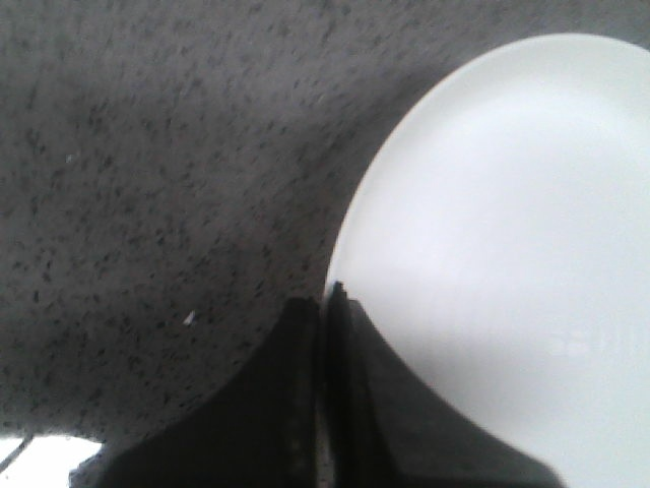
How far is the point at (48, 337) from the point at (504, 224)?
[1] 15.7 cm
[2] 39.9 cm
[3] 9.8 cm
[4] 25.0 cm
1
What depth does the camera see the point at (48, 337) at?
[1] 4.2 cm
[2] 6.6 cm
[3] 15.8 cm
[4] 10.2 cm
3
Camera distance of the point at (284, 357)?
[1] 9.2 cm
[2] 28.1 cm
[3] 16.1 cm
1
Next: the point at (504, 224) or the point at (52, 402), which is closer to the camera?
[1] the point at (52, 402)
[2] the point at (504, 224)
1
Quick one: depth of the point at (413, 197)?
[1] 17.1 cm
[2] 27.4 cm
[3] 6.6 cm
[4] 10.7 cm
1
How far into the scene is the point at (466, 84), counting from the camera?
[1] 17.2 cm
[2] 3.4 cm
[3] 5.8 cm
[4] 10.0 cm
1
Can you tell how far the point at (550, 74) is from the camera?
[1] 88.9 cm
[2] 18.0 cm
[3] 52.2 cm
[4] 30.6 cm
2
